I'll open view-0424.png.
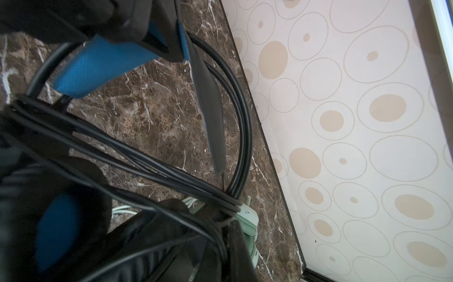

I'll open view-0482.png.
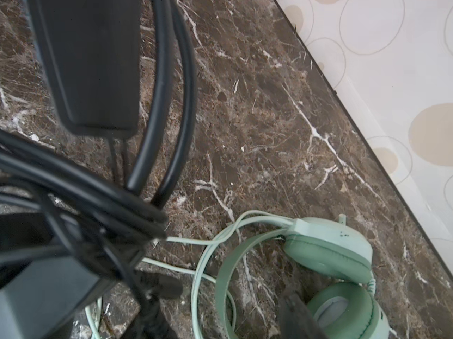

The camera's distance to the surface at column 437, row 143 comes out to 41 cm.
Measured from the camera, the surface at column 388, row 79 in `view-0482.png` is 43 cm away.
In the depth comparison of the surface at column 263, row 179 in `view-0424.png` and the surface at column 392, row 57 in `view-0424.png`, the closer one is the surface at column 392, row 57 in `view-0424.png`.
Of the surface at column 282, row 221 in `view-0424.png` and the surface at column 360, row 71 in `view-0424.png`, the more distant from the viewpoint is the surface at column 282, row 221 in `view-0424.png`.
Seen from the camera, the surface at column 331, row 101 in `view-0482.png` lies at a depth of 46 cm.
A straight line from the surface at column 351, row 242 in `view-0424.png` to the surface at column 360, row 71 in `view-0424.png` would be 47 cm long.
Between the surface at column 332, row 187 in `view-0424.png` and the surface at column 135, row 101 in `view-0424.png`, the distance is 58 cm.
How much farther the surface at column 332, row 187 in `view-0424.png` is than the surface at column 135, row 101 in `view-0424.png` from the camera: 15 cm.
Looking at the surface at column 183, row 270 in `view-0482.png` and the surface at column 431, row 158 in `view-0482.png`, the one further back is the surface at column 431, row 158 in `view-0482.png`.
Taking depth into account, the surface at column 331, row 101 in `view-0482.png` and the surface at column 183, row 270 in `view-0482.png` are 39 cm apart.
